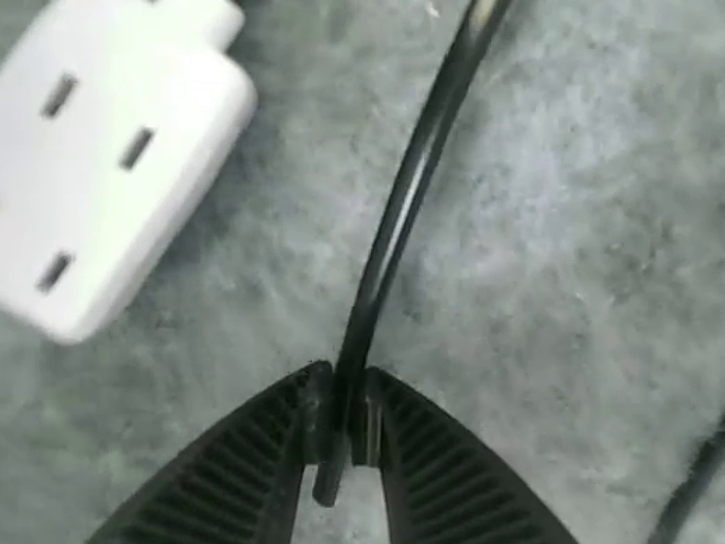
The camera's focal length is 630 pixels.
Can you tell how far point column 395, row 41 is from the camera, in inches? Roughly is fine. Answer in JSON.
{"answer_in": 5}

How far off is point column 379, row 104 from whoever took this picture, in inches? Roughly is fine. Answer in JSON.
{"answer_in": 5}

In terms of distance to the camera, which is greater: point column 233, row 437 or point column 606, row 290? Answer in JSON.
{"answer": "point column 606, row 290"}

distance from camera to point column 654, row 276, in inches? Roughly is fine. Answer in JSON.
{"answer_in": 5}

